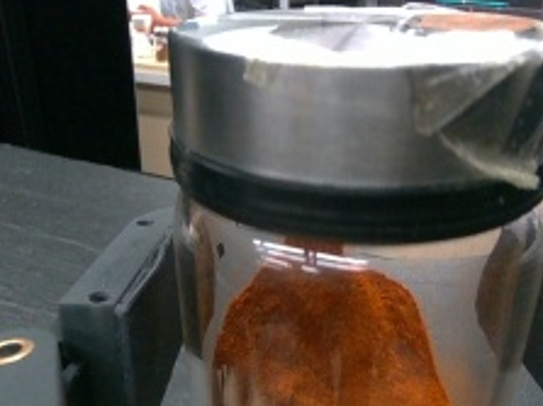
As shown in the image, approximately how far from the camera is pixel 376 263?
0.059 m

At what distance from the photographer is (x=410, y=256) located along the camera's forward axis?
0.194 feet

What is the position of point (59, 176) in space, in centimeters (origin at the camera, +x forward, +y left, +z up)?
(31.9, 12.4, 1.6)

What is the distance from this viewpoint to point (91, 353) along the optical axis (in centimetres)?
6.9

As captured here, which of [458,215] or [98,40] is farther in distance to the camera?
[98,40]

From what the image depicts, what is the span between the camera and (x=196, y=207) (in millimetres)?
67

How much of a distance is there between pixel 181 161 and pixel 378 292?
29 millimetres

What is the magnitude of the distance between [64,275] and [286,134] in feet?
0.611

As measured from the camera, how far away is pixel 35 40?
54.91 inches

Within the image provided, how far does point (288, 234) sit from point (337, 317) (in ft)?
0.040

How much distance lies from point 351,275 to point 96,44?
1.464m

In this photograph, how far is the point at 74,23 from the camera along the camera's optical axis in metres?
1.369

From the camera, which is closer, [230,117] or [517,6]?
[230,117]

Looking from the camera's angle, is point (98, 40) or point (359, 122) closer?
point (359, 122)

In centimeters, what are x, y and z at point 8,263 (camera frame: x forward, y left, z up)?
(22.3, 10.8, -2.5)

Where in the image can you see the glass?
(354, 380)

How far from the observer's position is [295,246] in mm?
60

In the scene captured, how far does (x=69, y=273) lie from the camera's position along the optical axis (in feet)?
0.717
